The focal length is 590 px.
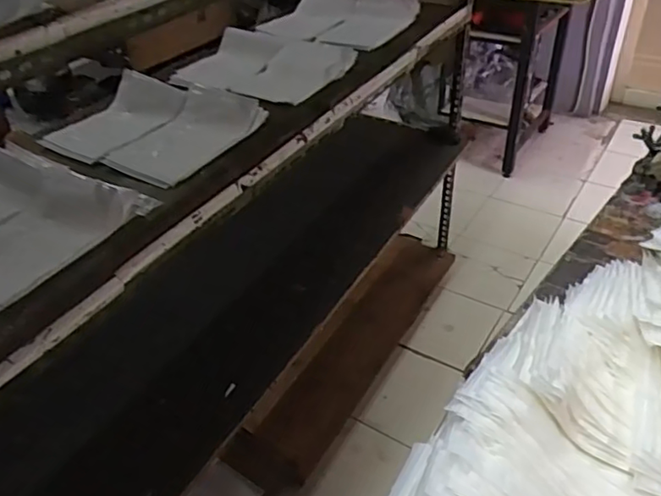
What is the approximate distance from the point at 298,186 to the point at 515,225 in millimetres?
1359

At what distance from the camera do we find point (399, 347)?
1.794 m

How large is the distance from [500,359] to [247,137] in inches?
27.78

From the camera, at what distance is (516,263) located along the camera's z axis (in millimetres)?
2136

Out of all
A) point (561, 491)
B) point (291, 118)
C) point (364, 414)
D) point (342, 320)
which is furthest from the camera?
point (342, 320)

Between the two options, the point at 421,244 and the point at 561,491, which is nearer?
the point at 561,491

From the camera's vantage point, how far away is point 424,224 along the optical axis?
2.354 metres

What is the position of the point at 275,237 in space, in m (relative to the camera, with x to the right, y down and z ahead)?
(-0.114, -0.022, 1.236)

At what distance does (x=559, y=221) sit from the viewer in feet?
7.629

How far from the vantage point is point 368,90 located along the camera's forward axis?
1.314m

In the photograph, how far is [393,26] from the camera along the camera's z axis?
1717mm

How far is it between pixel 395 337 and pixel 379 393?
213 mm

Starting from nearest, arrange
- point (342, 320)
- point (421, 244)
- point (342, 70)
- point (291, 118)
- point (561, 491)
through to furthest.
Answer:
point (561, 491) < point (291, 118) < point (342, 70) < point (342, 320) < point (421, 244)

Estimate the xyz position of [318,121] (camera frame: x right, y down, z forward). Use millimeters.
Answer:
(-24, -251, 1177)

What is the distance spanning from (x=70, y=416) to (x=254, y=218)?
0.461 meters

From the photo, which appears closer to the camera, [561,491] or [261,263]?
[561,491]

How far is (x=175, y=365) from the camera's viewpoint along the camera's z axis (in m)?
1.151

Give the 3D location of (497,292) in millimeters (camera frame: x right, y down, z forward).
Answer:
(558, 149, 1990)

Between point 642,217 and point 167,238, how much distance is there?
754mm

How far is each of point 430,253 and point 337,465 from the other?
88.4cm

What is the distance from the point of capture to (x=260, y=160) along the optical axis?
43.11 inches

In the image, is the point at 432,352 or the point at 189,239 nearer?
the point at 189,239

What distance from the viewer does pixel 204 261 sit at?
3.367ft
